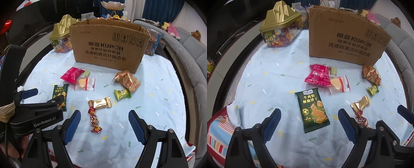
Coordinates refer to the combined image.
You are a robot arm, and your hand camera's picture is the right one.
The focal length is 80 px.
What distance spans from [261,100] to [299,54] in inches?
7.12

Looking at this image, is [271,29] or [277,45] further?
[277,45]

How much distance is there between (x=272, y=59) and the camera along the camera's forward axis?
0.239 m

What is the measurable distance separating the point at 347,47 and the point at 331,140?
0.231 meters

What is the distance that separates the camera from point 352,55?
0.649ft

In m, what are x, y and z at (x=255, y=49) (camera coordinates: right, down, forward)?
(-0.910, -0.646, 1.002)

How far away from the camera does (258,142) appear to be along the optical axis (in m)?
0.045

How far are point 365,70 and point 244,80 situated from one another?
0.386 meters

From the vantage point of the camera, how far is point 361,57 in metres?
0.195

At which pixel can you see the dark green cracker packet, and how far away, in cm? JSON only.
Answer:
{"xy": [312, 110], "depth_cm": 15.3}

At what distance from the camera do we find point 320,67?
0.592ft

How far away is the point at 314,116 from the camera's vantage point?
0.149 meters

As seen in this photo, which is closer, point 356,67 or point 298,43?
point 356,67

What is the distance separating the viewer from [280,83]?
7.68 inches

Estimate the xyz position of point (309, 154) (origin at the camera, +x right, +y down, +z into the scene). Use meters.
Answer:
(-0.001, 0.135, 0.118)

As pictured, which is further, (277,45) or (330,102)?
(277,45)

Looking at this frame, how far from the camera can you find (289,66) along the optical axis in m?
0.221

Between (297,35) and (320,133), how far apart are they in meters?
0.389
